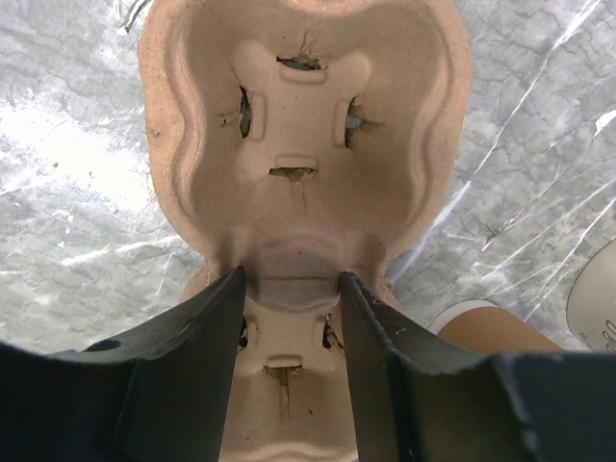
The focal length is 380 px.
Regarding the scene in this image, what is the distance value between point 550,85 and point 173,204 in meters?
0.205

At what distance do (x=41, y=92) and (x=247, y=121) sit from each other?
9.6cm

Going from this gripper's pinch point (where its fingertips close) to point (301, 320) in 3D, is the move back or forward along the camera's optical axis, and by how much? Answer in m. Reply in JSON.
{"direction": "forward", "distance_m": 0.054}

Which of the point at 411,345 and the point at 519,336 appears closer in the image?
the point at 411,345

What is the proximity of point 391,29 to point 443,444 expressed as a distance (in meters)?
0.123

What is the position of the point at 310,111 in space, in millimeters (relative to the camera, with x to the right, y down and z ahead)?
(2, -53, 162)

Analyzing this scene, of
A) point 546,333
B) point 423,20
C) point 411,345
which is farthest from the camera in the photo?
point 546,333

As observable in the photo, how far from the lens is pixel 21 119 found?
0.558 ft

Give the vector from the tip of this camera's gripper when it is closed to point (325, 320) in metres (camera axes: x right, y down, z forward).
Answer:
(0.016, 0.029, 0.053)

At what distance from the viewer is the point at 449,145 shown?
0.133 metres

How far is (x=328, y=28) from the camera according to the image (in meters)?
0.124

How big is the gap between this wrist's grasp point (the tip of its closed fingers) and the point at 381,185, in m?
0.052

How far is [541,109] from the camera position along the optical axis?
207mm

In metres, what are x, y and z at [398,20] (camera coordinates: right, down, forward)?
(0.030, -0.069, 0.120)

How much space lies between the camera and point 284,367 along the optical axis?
8.31 inches

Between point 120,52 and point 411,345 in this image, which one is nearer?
point 411,345

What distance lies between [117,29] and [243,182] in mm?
87

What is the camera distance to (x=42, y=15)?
157 mm

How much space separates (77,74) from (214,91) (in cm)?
8.3

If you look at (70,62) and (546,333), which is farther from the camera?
(546,333)

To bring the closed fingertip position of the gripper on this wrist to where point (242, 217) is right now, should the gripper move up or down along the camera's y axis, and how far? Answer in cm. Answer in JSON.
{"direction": "up", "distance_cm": 2.4}

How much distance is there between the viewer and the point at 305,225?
14.5 centimetres

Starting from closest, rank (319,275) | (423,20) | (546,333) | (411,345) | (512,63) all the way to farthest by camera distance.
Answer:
(411,345) < (423,20) < (319,275) < (512,63) < (546,333)

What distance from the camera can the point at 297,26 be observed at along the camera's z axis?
12.3 cm

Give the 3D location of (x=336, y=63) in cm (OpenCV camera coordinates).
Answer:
(1.2, -7.0, 15.4)

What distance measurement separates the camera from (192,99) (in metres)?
0.119

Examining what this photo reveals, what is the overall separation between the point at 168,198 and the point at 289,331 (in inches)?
4.32
